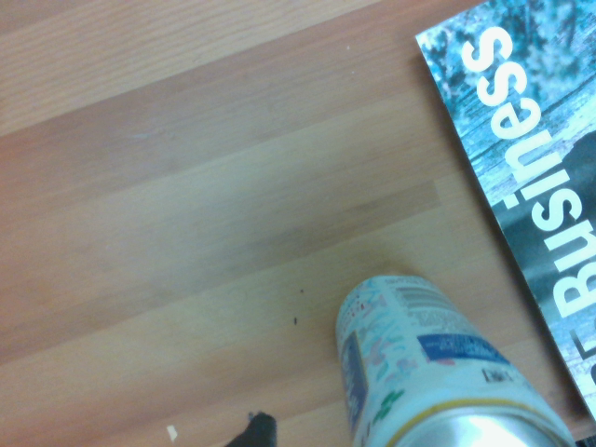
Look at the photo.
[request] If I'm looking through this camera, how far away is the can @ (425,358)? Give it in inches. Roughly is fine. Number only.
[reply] 6
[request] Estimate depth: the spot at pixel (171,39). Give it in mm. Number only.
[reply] 267
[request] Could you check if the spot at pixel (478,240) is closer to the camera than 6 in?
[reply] no
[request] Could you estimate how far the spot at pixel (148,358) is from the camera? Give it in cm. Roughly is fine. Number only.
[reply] 28
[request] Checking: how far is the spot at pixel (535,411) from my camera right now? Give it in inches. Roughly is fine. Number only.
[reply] 5
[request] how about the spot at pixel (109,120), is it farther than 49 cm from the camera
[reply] no
